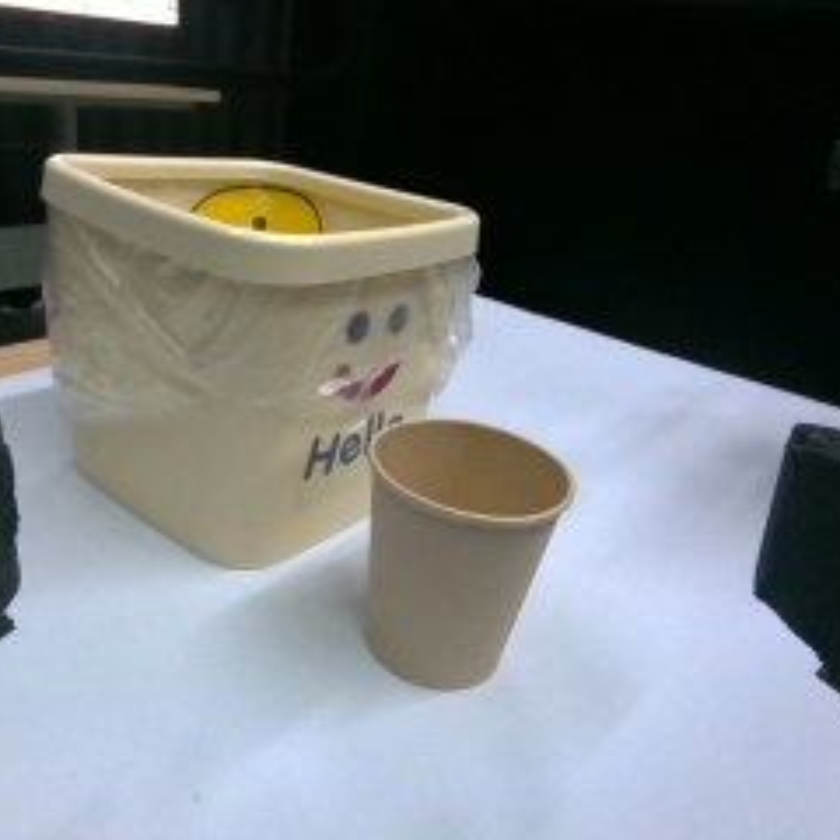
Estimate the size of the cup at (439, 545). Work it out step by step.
Actual size ≈ 10.1 cm
Endpoints: (385, 667), (492, 427)
Size in pixels = sqrt((492 - 385)^2 + (667 - 427)^2) = 263 px
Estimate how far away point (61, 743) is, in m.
0.242
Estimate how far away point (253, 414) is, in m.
0.299
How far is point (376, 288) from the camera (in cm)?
30.9
